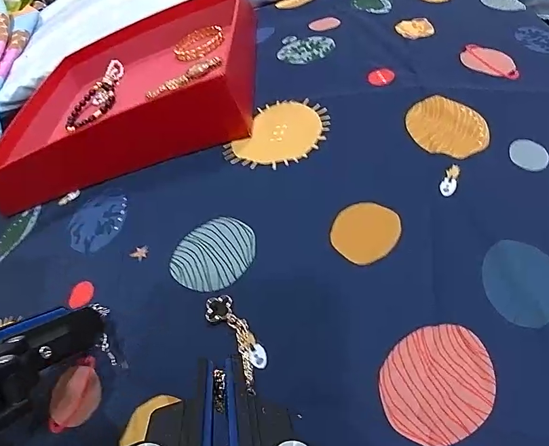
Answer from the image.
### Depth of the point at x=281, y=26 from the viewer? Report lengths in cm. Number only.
39.6

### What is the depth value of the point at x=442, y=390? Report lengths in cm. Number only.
13.9

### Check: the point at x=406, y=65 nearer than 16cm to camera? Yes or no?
no

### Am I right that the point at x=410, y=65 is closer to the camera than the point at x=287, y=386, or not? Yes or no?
no

